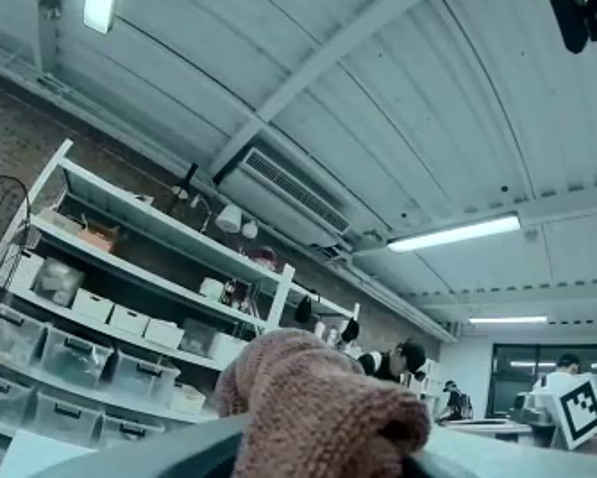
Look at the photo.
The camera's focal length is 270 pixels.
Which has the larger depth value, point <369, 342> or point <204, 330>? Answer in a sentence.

Point <369, 342> is the farther one.

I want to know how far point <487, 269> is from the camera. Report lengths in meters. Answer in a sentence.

The camera is 3.14 meters from point <487, 269>.

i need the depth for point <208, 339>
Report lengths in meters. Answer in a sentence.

That's 1.93 meters.

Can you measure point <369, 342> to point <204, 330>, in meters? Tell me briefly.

Around 2.90 meters.

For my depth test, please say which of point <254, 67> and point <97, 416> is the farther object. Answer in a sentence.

I think point <254, 67>.

